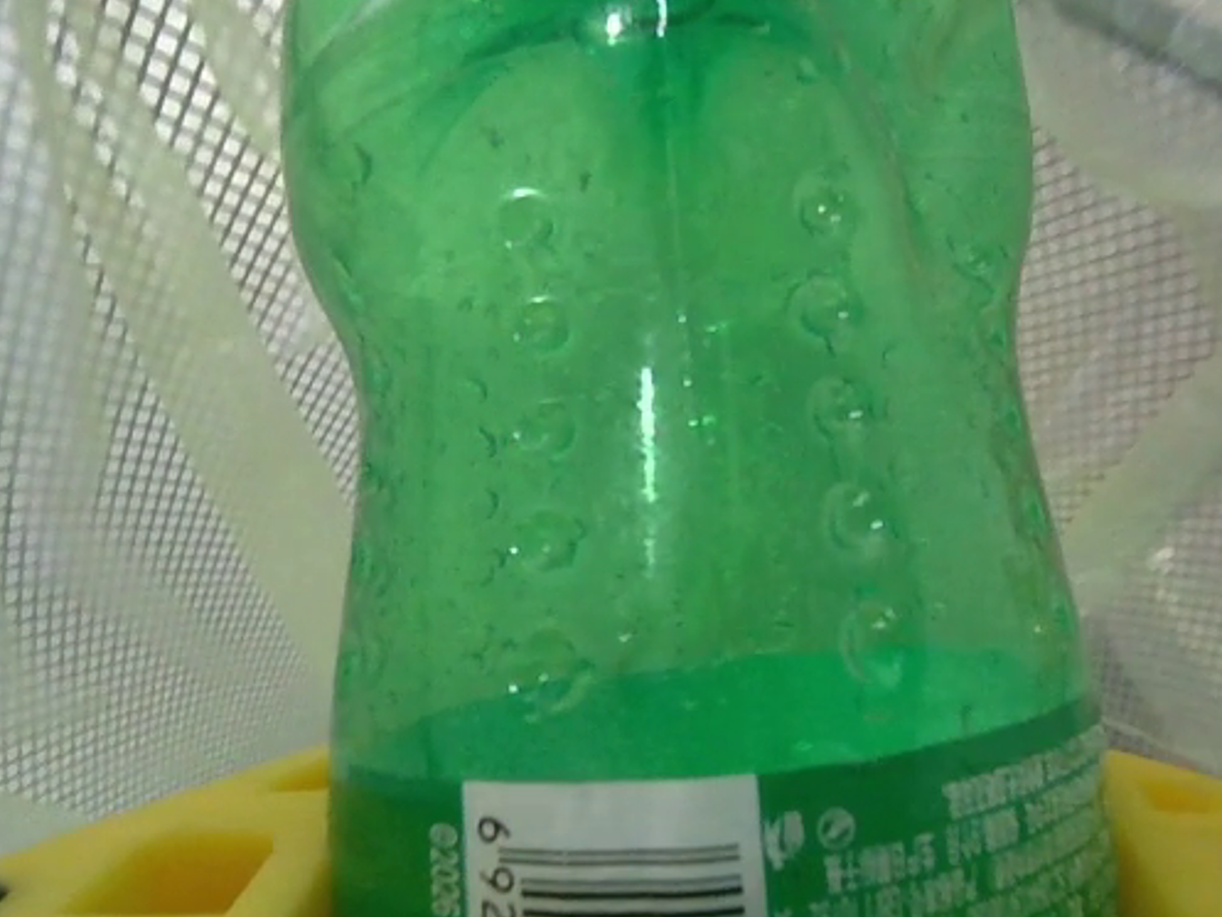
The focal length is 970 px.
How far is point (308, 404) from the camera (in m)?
0.179
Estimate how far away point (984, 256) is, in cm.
8.4
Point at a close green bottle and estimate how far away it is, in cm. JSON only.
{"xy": [672, 475], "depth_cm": 6.5}
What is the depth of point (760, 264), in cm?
6.9
